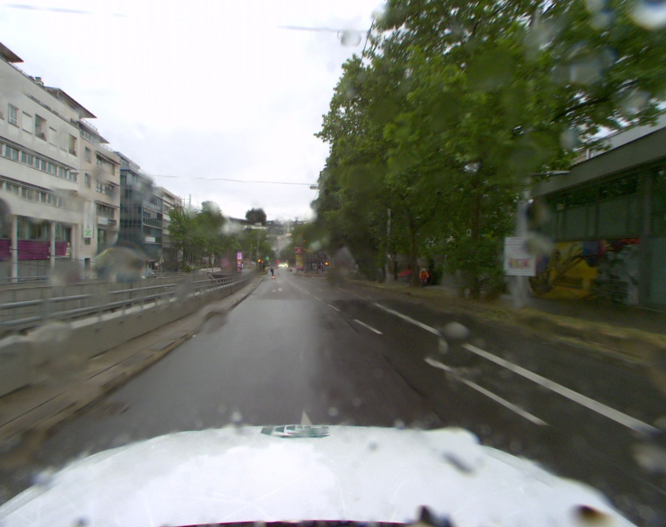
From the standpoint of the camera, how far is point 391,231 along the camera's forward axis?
3174cm

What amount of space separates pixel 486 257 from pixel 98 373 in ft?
42.4

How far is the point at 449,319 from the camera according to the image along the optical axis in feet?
43.5

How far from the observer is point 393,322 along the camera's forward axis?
41.3 feet

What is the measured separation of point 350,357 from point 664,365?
4546 mm

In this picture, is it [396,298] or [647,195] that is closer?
[647,195]

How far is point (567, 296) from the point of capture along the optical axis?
70.3 ft

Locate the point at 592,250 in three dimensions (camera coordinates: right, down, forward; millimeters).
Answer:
(11103, -563, 19437)

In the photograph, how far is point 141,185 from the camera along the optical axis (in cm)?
6842

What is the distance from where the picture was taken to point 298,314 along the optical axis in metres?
14.7

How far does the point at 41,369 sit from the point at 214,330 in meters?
5.78

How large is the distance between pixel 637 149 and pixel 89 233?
48.1 meters

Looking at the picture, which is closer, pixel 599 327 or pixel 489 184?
pixel 599 327

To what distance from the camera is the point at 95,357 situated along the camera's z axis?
6.17m

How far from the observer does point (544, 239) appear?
2482 centimetres

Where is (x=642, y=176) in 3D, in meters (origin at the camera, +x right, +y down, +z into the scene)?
(11.09, -3.10, 16.50)

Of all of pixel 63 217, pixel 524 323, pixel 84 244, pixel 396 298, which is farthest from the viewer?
pixel 84 244

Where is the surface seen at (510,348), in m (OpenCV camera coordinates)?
(3.36, 1.63, 8.44)

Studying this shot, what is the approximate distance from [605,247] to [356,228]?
58.6ft

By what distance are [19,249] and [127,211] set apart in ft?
118

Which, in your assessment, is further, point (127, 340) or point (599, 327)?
point (599, 327)

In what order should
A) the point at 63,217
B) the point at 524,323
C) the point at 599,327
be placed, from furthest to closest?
the point at 63,217 > the point at 524,323 > the point at 599,327

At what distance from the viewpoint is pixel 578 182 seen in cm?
2040
